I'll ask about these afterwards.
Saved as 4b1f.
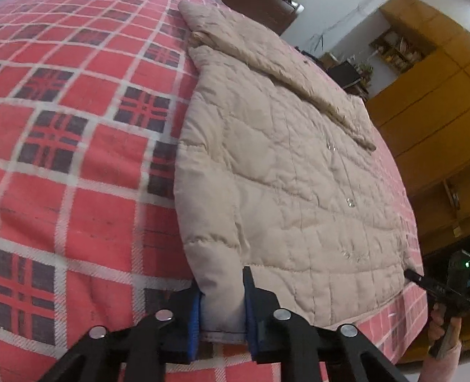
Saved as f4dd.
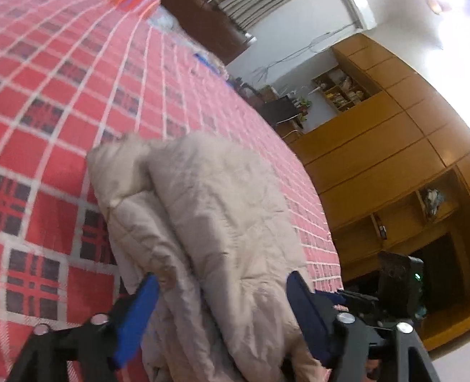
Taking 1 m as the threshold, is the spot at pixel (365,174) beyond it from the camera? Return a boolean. true
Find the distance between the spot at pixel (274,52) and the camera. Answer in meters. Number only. 2.640
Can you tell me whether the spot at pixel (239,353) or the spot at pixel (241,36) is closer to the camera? spot at pixel (239,353)
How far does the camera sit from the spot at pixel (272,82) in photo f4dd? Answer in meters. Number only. 3.074
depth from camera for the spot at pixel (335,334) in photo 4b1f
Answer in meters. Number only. 0.061
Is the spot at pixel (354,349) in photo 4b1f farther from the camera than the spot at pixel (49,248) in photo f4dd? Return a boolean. false
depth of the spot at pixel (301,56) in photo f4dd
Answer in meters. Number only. 2.741
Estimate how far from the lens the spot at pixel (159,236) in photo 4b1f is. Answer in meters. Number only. 0.119
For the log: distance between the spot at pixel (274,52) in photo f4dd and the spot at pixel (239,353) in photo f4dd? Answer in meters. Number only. 3.317
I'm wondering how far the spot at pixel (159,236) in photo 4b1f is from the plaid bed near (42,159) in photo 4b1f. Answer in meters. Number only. 0.089
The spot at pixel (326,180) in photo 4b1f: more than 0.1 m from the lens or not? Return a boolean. true
